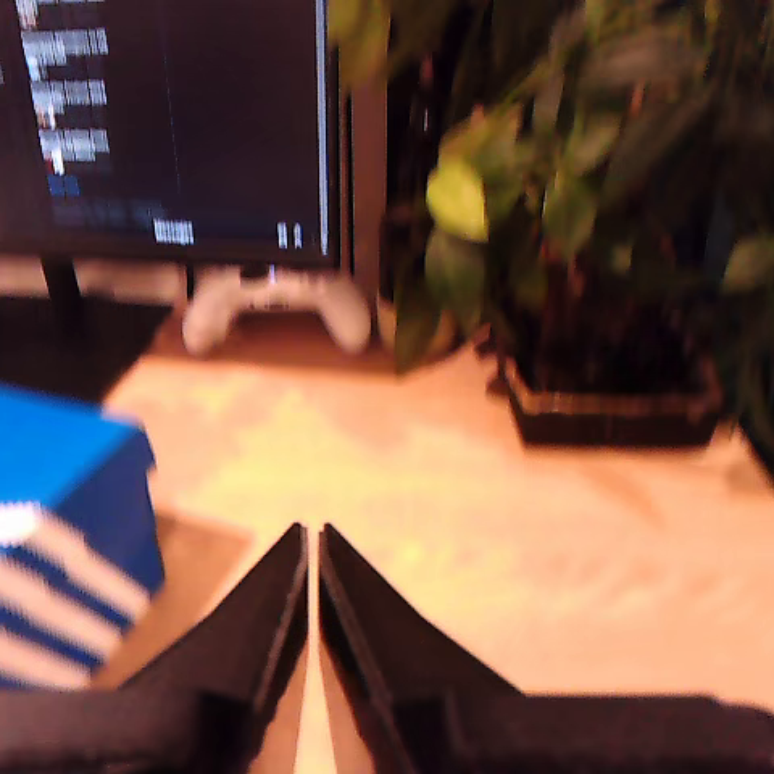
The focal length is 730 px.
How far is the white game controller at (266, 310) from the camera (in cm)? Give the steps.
Physical size ≈ 15.6 cm
Edge pixels: (182, 311), (368, 309)
Size in the image = √((368 − 182)² + (311 − 309)²) = 186 px
Distance from the camera = focal length × physical size ÷ size in the image = 730 × 15.6 ÷ 186 = 61.2 cm
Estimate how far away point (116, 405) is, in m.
0.563
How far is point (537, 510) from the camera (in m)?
0.442
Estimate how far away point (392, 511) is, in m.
0.447
